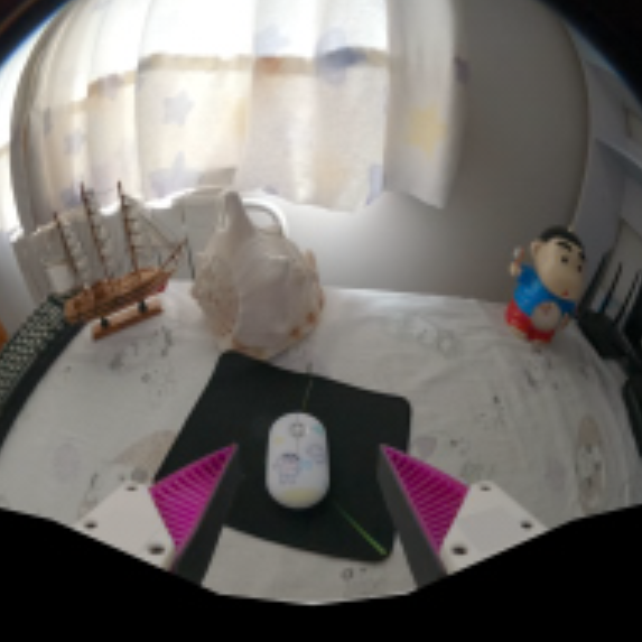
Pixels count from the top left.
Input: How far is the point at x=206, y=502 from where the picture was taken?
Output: 0.089 m
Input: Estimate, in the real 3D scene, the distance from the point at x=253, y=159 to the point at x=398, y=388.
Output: 0.488 m
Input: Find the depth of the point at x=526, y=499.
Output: 0.238 m
